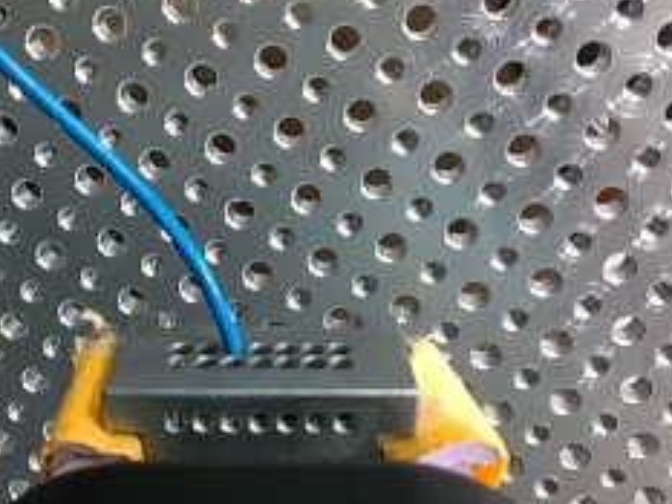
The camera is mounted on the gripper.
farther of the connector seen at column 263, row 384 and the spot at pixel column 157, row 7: the spot at pixel column 157, row 7
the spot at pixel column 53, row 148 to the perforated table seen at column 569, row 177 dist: 144 millimeters
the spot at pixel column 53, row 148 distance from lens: 242 millimeters
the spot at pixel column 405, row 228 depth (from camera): 247 millimeters
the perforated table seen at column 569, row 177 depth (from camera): 245 millimeters
